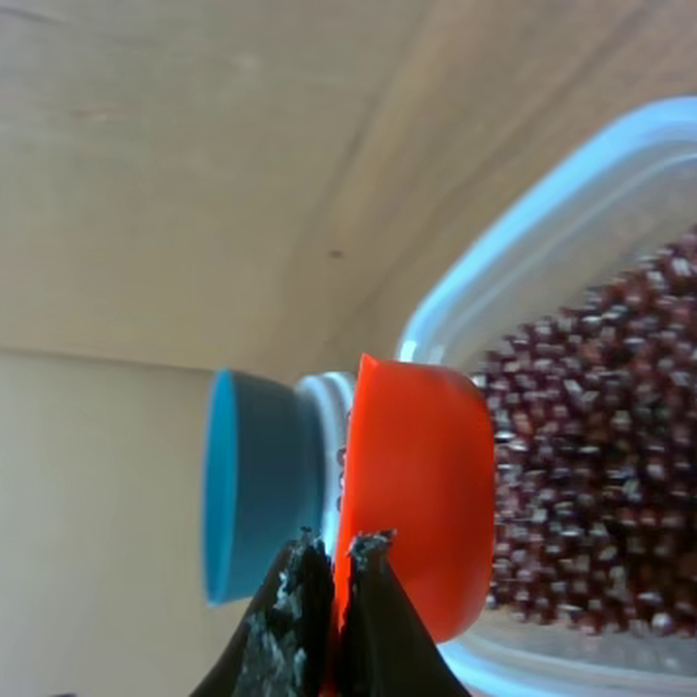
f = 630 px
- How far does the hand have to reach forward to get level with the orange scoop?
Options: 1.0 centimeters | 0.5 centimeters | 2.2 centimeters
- 2.2 centimeters
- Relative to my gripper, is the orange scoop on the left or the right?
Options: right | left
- right
